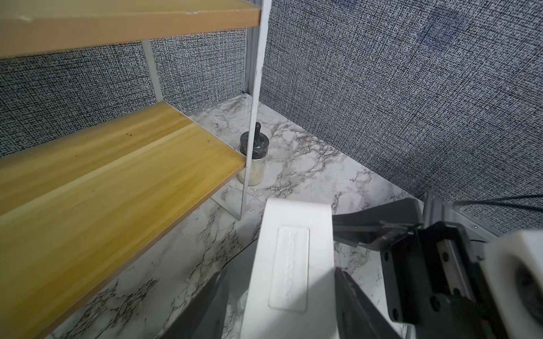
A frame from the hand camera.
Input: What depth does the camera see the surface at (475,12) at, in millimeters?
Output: 377
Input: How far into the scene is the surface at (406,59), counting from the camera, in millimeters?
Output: 472
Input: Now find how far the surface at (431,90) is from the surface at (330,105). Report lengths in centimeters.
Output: 26.5
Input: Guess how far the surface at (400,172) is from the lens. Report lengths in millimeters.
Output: 614
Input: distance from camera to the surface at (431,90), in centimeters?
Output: 47.3
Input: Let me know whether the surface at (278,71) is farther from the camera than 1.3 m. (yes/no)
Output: No.
